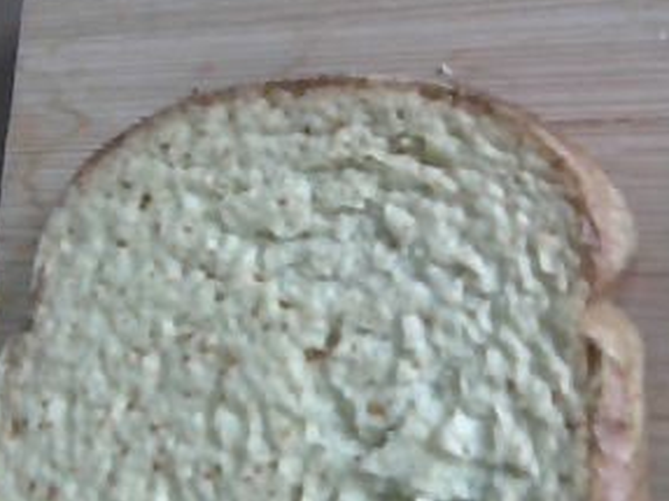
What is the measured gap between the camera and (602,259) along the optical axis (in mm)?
154

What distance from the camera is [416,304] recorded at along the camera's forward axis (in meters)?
0.164

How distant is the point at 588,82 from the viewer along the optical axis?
0.181 meters

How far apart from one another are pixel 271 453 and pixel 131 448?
0.026m

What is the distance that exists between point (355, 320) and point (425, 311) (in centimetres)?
1.2

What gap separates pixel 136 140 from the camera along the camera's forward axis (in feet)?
0.627

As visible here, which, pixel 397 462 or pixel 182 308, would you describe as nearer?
pixel 397 462

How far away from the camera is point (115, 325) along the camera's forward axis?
185mm

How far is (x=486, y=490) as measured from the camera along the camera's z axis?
0.152 meters

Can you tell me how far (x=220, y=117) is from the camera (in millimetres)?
185

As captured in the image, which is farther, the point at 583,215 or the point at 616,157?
the point at 616,157

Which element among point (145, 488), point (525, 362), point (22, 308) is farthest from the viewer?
point (22, 308)

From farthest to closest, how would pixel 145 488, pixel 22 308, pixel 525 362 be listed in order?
pixel 22 308
pixel 145 488
pixel 525 362

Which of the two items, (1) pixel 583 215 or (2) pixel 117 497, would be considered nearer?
(1) pixel 583 215

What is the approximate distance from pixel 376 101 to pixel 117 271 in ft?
0.175

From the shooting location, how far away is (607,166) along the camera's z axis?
0.177 m

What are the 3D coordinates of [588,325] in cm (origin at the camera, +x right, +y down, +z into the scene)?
(3.6, 1.1, 15.2)

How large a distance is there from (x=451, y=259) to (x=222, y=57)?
0.240ft

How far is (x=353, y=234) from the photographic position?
0.171m

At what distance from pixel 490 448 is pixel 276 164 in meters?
0.059

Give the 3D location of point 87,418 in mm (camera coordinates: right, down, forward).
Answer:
(-41, 28, 184)

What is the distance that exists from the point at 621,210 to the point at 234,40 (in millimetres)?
86

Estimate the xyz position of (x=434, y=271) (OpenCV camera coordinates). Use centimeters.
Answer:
(1.5, 0.3, 16.4)
